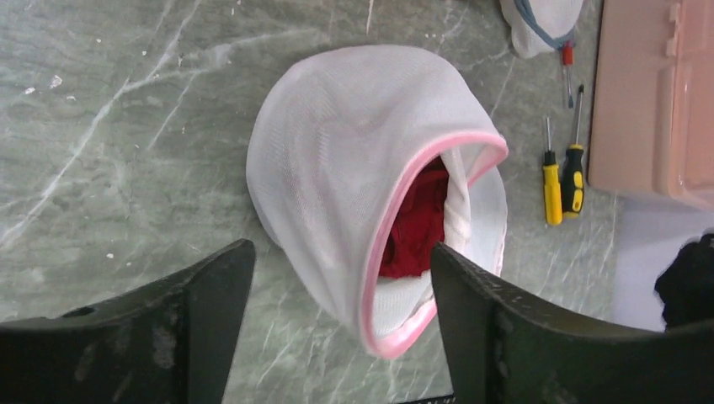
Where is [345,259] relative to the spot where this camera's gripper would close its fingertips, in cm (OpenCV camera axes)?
(0.1, 1.2, 4.4)

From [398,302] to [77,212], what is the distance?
20.4 centimetres

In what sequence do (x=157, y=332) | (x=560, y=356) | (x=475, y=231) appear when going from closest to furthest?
(x=560, y=356) < (x=157, y=332) < (x=475, y=231)

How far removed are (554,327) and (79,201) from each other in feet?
0.797

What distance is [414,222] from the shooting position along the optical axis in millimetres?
262

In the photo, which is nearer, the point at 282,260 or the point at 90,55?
the point at 90,55

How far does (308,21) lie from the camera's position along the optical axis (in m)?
0.285

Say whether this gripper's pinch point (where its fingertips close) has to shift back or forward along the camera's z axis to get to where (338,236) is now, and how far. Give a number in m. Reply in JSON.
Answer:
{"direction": "forward", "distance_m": 0.046}

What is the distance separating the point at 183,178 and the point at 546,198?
1.466ft

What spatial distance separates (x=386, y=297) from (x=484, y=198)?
0.641 feet

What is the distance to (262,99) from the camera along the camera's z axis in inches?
10.47

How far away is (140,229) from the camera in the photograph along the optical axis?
22.5cm

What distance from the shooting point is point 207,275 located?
102 mm

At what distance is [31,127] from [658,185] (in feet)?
2.092

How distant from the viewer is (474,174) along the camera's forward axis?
11.49 inches

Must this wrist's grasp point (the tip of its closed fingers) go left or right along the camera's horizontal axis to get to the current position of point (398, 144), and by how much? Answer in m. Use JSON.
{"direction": "right", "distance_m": 0.029}

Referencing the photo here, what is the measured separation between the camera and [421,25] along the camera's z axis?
352 millimetres

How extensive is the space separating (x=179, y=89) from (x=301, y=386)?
0.240 m

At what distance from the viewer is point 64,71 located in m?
0.201

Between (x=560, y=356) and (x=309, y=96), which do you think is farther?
(x=309, y=96)

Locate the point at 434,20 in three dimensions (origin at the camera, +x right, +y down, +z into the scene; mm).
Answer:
(78, -184, 362)

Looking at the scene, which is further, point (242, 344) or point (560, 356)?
point (242, 344)

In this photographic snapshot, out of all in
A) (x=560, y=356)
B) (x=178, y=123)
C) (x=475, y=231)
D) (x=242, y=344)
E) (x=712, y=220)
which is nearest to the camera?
(x=560, y=356)

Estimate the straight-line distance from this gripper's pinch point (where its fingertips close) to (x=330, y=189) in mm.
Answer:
56

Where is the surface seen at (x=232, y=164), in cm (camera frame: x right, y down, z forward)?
(-8.7, -2.8, 25.6)

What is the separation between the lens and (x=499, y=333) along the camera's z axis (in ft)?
0.254

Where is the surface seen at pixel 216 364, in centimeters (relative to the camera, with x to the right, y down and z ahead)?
(-4.2, 4.8, 10.9)
